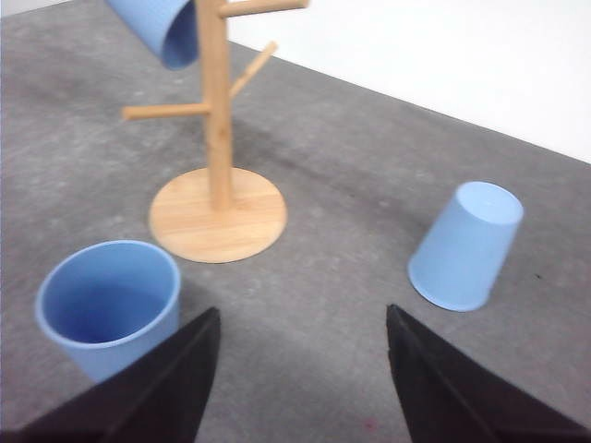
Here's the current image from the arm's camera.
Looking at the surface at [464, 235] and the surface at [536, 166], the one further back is the surface at [536, 166].
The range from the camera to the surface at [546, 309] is 0.422 m.
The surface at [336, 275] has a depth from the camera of 0.427 m.
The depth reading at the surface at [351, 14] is 0.690 m.
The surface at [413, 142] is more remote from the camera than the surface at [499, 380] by 0.541 m.
